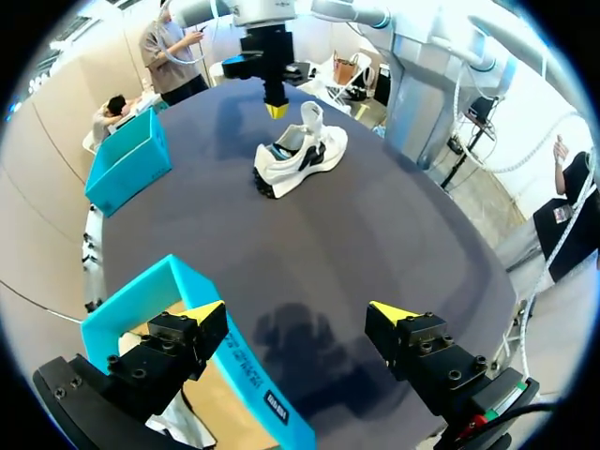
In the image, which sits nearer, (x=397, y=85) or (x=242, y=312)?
(x=242, y=312)

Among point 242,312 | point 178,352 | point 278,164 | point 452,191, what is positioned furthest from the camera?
point 452,191

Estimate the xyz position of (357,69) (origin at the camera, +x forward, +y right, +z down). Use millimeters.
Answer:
(1422, 588, -1581)

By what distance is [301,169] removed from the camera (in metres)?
0.434

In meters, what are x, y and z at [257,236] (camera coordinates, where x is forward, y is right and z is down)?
(0.408, -0.085, 0.014)

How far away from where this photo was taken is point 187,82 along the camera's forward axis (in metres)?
0.945

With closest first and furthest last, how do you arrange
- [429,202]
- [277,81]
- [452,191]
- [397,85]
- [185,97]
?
[277,81] → [429,202] → [397,85] → [185,97] → [452,191]

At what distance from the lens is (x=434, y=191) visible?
46.7cm

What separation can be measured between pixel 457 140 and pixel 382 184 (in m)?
2.525

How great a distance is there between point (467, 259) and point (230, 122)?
2.889ft

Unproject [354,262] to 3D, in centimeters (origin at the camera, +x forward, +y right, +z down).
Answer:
(37.8, 11.2, 6.6)

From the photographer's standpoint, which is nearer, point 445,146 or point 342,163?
point 342,163

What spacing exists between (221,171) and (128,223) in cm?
33.5

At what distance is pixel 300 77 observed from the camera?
0.768ft

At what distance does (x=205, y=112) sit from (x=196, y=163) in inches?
14.83

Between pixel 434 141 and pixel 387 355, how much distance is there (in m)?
0.977

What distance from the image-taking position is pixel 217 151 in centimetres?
54.9

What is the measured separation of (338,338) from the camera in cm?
31.0

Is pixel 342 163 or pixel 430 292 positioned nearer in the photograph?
pixel 430 292

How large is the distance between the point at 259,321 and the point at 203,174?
0.414 metres

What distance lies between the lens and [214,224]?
1.390 ft

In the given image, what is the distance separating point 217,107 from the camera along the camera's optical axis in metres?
0.712

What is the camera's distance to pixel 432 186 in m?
0.477
